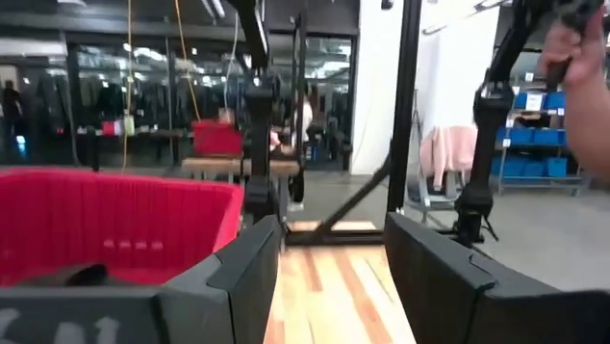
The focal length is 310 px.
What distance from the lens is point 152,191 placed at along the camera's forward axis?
0.629 metres

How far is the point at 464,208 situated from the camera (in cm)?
92.5

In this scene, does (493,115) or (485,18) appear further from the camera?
(485,18)

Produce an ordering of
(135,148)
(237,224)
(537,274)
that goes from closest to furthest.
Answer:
(237,224) → (537,274) → (135,148)

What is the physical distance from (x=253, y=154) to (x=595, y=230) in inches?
183.60

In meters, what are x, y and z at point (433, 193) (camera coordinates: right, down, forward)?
(1.213, 0.201, 2.929)

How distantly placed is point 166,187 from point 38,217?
0.818 feet

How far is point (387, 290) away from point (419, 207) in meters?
2.495

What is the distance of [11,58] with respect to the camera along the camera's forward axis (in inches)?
186.57

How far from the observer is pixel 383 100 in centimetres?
522.2

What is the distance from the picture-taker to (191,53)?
16.857 ft

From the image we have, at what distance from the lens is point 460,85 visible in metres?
4.575

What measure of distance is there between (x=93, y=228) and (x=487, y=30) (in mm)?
5401

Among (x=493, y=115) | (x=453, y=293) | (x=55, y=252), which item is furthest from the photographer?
(x=493, y=115)

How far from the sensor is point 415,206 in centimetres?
301.3

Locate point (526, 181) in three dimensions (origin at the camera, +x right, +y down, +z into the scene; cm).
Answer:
(390.9, 17.1, 541.9)

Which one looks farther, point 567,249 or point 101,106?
point 101,106

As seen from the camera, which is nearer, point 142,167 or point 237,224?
point 237,224

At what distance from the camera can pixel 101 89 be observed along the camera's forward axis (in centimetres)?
493.7

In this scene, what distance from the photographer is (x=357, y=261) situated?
0.780 meters

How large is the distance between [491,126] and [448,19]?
15.295ft

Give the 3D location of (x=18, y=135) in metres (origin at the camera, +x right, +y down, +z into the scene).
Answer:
(-4.377, -0.558, 4.741)

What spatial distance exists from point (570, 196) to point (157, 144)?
21.981ft
